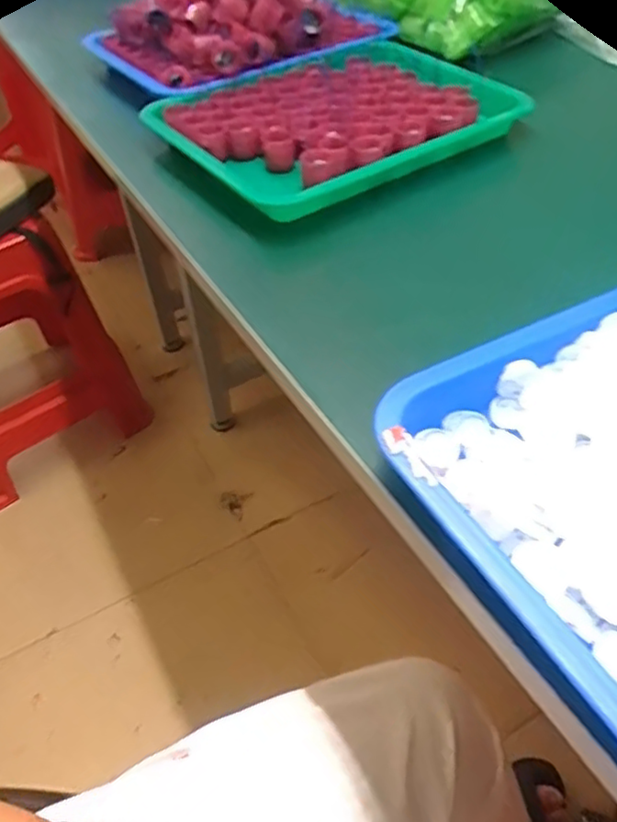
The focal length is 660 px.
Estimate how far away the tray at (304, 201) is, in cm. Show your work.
Edges: (141, 118), (533, 103)
True size ≈ 40.0 cm
Size in pixels = sqrt((533 - 141)^2 + (118 - 103)^2) = 392 px
Depth = focal length * true size / size in pixels = 660 * 40.0 / 392 = 67.3 cm
